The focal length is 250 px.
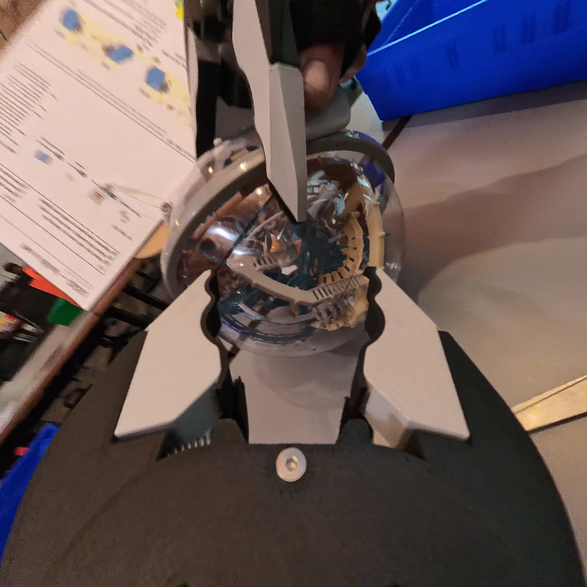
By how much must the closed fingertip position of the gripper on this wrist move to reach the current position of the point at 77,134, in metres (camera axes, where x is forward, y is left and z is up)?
(0.135, 0.252, 0.170)

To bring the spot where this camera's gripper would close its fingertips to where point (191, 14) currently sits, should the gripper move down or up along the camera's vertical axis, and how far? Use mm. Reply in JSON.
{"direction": "up", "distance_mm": 154}

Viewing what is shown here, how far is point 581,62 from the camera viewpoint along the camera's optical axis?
23.6 centimetres

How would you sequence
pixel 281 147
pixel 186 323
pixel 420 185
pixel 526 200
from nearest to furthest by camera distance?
pixel 186 323 → pixel 281 147 → pixel 526 200 → pixel 420 185

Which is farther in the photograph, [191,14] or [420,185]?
[420,185]

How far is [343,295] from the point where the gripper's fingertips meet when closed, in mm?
38

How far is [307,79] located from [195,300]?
4.52 inches

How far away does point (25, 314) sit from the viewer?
201.1cm

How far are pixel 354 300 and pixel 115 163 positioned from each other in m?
0.313

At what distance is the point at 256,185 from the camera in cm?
13.7

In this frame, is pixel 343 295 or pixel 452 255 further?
pixel 452 255

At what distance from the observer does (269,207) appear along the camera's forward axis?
14.0 centimetres

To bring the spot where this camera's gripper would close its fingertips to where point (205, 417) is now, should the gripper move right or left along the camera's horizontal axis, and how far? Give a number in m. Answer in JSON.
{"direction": "left", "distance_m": 0.024}

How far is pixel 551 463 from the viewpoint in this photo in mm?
146

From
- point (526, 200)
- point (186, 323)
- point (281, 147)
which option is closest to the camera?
point (186, 323)

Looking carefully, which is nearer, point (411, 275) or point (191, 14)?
point (191, 14)

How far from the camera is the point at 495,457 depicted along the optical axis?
0.054 m

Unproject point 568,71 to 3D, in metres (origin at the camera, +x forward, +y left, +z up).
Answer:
(0.247, -0.276, 0.223)

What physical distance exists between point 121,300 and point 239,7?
12.640 feet

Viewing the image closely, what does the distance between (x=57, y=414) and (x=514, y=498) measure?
3.131 m

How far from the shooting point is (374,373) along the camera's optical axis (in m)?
0.072

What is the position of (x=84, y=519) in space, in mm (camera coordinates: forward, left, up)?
(45, 38, -41)

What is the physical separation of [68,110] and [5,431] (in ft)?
5.848

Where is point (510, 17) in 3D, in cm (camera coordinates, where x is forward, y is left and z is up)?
(23.4, -20.6, 26.3)

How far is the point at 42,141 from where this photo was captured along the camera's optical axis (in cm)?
28.6

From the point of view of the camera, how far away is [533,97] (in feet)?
0.891

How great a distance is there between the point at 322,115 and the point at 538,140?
0.263 meters
